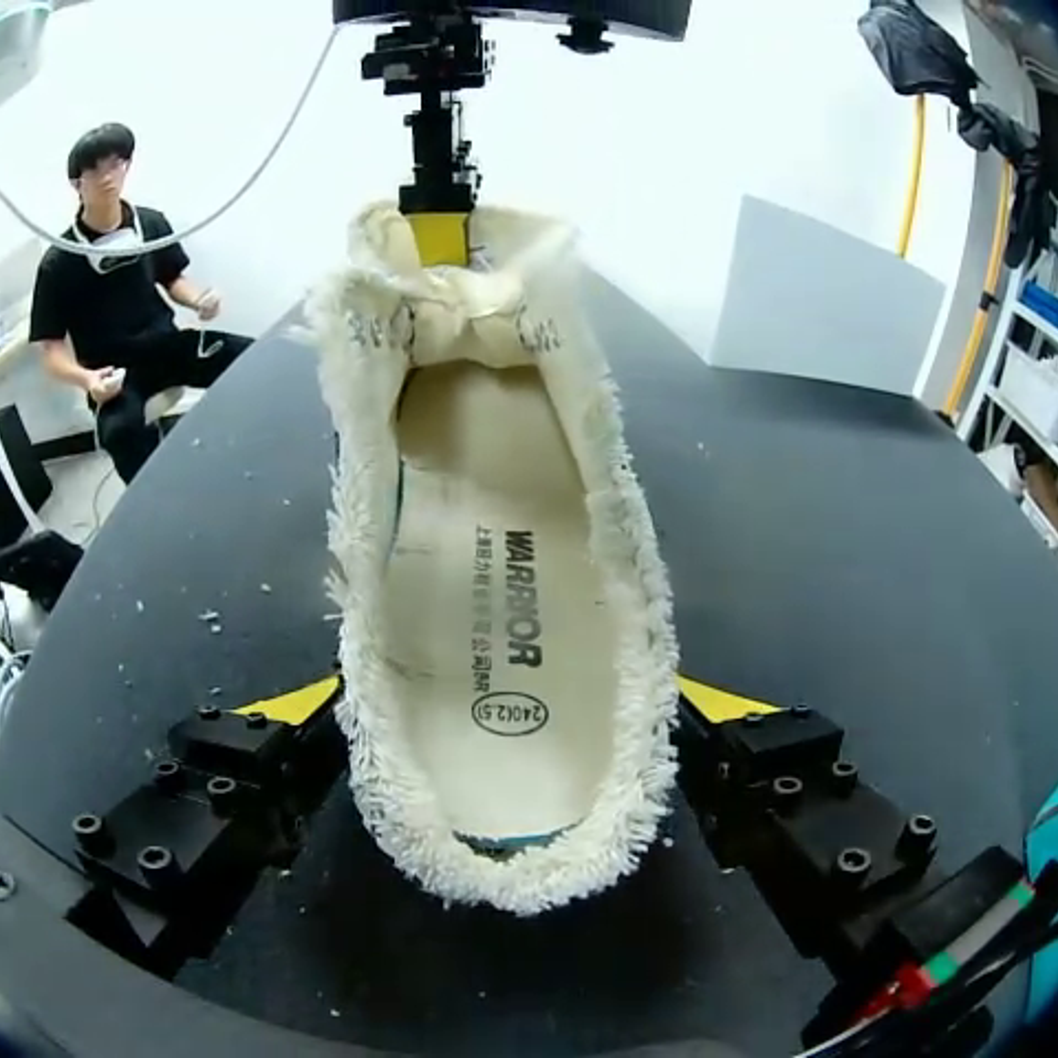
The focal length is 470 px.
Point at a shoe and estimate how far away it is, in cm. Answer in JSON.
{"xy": [499, 583], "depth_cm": 12.6}
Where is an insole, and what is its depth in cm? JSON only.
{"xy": [499, 633], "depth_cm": 11.6}
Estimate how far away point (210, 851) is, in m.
0.04
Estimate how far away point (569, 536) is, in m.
0.14
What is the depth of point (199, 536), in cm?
16.9
